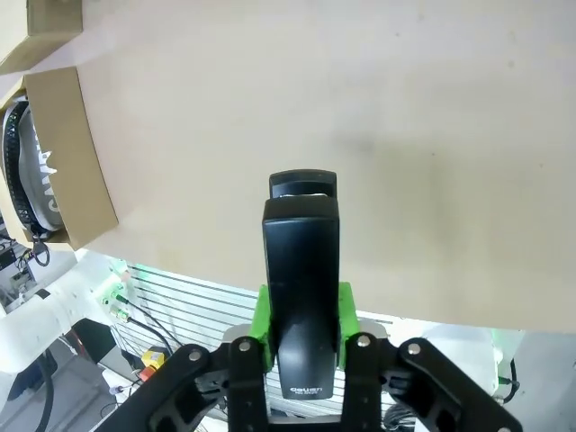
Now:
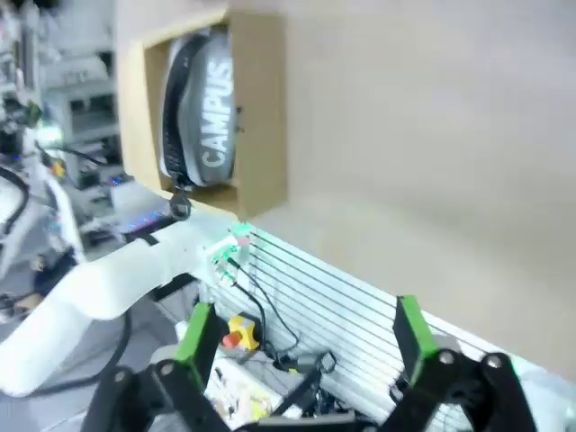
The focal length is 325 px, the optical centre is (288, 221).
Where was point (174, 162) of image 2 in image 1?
[24, 215]
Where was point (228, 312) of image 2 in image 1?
[140, 350]
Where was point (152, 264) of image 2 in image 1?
[49, 315]
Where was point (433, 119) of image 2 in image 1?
[192, 114]
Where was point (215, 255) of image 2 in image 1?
[104, 295]
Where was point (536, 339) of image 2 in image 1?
[376, 292]
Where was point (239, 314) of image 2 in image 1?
[150, 349]
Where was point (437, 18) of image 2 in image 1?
[176, 24]
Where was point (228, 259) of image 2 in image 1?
[116, 297]
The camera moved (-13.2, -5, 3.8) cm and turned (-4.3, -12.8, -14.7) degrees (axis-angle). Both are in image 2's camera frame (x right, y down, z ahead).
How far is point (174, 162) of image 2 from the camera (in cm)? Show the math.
In image 1: (24, 215)
Lens distortion: too large to triangulate
Depth ≈ 40.1 cm
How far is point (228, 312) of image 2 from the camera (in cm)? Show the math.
In image 1: (140, 350)
Lens distortion: too large to triangulate
Depth ≈ 90.8 cm
